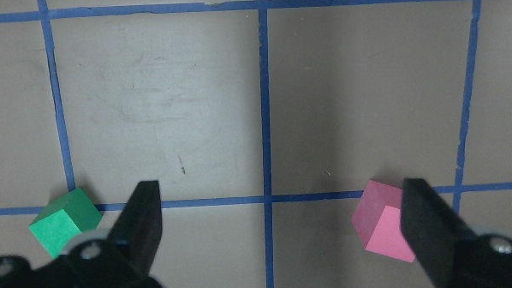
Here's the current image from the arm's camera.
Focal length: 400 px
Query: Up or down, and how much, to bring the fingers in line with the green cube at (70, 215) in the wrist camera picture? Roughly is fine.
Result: down: 16 centimetres
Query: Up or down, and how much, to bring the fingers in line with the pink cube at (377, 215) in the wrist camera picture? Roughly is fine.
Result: down: 16 centimetres
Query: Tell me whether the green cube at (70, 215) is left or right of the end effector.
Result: left
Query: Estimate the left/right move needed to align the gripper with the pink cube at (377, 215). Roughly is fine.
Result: right: 12 centimetres
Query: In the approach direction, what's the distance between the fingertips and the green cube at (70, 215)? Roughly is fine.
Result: 26 centimetres
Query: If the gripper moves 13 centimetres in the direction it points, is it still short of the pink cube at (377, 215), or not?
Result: yes
